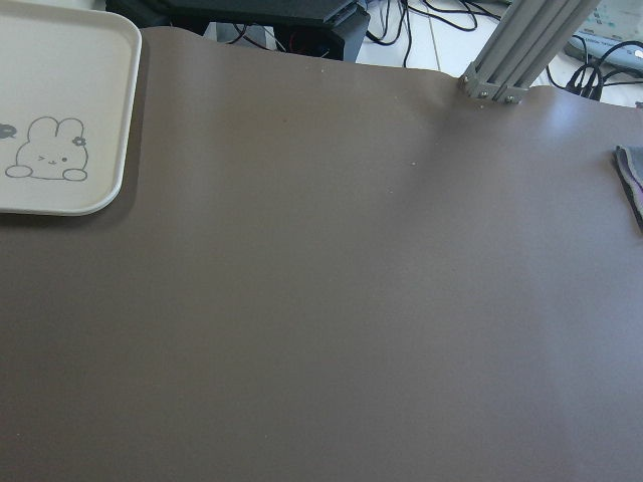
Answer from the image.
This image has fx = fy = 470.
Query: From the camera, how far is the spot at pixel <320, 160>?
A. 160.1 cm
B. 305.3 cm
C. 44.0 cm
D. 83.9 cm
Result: C
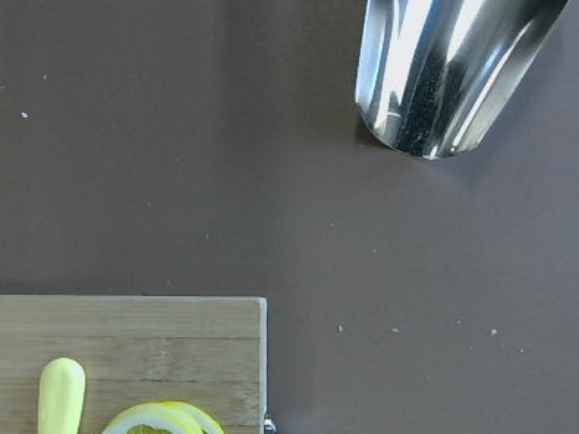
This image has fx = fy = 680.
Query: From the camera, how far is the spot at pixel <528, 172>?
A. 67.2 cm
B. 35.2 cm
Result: B
